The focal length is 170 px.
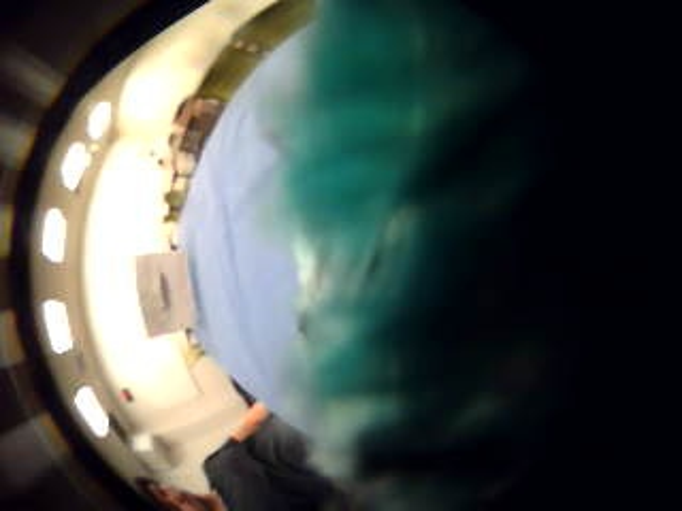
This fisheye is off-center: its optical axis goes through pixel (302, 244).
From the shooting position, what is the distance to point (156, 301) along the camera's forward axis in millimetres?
321
